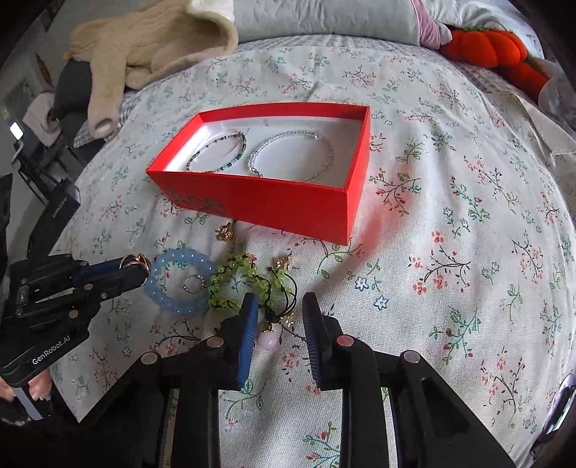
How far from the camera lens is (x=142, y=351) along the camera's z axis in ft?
0.46

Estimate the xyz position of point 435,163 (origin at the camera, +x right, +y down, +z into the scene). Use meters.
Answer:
(0.149, -0.078, 0.167)

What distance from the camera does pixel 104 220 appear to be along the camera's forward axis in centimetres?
23.4

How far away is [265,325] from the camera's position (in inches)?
5.31

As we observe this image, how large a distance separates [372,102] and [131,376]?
1.144 ft

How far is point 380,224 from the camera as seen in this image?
15.2cm

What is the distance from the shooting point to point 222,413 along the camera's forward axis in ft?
0.34

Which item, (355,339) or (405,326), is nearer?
(355,339)

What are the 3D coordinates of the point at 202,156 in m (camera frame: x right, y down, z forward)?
(-0.077, -0.084, 0.193)

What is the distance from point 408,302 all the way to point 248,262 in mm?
110

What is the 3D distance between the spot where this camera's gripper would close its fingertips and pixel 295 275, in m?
0.03

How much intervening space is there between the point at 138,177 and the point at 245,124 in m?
0.19

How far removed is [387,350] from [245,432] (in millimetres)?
100

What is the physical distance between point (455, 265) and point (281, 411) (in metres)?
0.15

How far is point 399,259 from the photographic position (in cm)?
13.5

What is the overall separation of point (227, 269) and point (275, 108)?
0.469ft

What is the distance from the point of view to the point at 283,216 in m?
0.15

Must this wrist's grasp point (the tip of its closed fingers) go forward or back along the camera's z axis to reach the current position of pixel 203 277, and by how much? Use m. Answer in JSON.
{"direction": "forward", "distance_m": 0.040}

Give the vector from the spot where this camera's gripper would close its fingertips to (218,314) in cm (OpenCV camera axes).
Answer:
(-4.4, 1.2, 1.3)

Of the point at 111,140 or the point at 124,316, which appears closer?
the point at 124,316

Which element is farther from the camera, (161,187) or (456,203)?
(161,187)

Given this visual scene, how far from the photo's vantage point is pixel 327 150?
0.15 metres

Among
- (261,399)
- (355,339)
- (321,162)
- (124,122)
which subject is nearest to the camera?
(355,339)

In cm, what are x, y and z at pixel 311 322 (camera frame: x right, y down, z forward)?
(1.3, 3.4, 9.0)

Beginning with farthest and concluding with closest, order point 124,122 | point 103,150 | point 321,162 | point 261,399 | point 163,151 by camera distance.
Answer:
point 124,122 → point 103,150 → point 163,151 → point 321,162 → point 261,399

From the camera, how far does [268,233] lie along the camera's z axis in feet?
0.55

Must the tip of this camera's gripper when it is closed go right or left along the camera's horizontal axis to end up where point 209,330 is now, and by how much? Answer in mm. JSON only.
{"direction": "left", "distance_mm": 51}
